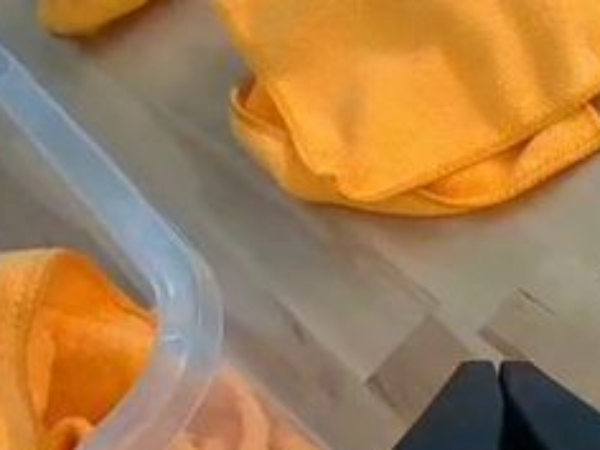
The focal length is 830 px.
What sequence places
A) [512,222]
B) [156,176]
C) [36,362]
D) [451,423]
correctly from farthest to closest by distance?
[156,176], [512,222], [36,362], [451,423]

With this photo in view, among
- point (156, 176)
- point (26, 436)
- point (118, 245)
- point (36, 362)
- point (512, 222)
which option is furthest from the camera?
point (156, 176)

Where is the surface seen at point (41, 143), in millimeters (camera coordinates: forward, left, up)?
(242, 70, 22)

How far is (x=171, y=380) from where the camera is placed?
6.86 inches

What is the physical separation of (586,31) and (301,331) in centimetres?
17.3

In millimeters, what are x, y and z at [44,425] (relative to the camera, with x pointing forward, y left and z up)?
(299, 86, -70)

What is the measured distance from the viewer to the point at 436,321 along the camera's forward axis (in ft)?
1.061

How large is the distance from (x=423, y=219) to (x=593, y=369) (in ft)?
0.334

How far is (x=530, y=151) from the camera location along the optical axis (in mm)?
333

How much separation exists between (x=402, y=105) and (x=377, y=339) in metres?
0.102

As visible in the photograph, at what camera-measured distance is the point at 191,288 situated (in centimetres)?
18.6

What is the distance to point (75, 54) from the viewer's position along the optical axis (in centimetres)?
54.1

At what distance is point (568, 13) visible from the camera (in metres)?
0.335

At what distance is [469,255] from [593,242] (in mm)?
51

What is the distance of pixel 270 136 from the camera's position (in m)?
0.384

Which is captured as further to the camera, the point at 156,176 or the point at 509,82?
the point at 156,176

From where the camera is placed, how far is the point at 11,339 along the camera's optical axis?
0.285 metres

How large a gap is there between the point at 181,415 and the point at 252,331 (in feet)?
0.627

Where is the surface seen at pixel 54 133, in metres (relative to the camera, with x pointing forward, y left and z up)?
(0.243, 0.066, 0.025)

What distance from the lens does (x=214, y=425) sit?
0.294 m

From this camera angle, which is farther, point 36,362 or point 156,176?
point 156,176

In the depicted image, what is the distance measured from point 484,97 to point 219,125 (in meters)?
0.154

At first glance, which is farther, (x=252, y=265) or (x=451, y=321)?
(x=252, y=265)
